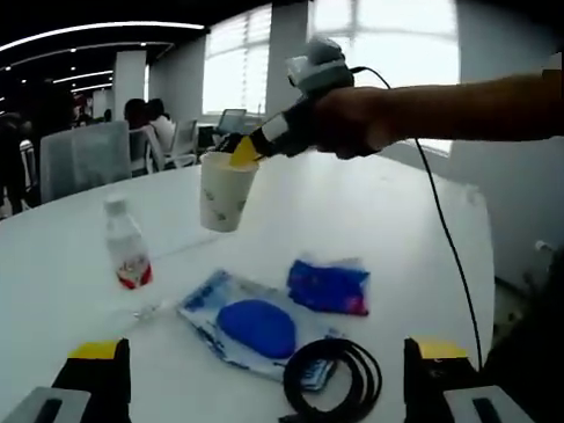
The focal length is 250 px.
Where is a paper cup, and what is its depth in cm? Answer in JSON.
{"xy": [226, 186], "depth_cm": 26.8}
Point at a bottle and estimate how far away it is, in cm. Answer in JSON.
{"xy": [125, 243], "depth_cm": 24.0}
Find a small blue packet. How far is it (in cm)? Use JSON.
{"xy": [331, 287], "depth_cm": 36.3}
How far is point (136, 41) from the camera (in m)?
3.54
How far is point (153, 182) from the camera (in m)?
0.81
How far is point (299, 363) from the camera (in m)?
0.25
